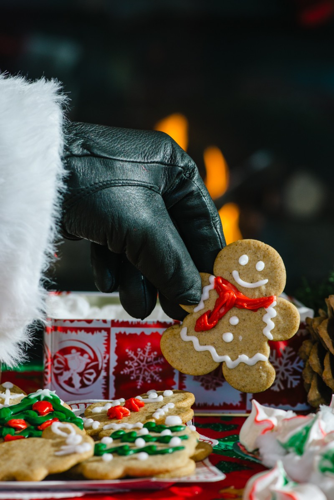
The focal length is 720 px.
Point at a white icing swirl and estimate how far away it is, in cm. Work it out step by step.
Position in the image: (224, 356)
Edge pixels: (181, 337), (267, 360)
Apparent span = √((267 − 181)² + (360 − 337)²) = 89 px
Real span ≈ 5.7 cm
Distance from the camera = focal length × real span / apparent span = 720 × 5.7 / 89 = 46.1 cm
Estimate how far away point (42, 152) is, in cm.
41.3
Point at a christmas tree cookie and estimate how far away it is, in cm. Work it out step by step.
Position in the image: (142, 452)
Edge pixels: (69, 471), (196, 441)
Apparent span = √((196 − 69)² + (471 − 441)²) = 130 px
Real span ≈ 7.1 cm
Distance from the camera = focal length × real span / apparent span = 720 × 7.1 / 130 = 39.3 cm
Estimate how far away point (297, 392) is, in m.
0.502
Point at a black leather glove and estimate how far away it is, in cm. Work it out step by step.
Position in the image: (140, 216)
Edge pixels: (90, 124), (183, 316)
Apparent span = √((183 − 90)² + (316 − 124)²) = 213 px
Real span ≈ 13.5 cm
Distance from the camera = focal length × real span / apparent span = 720 × 13.5 / 213 = 45.6 cm
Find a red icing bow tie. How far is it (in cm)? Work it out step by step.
Position in the image: (228, 303)
Edge pixels: (196, 320), (274, 295)
Apparent span = √((274 − 196)² + (320 − 295)²) = 82 px
Real span ≈ 5.3 cm
Distance from the camera = focal length × real span / apparent span = 720 × 5.3 / 82 = 46.5 cm
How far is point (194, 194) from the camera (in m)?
0.473
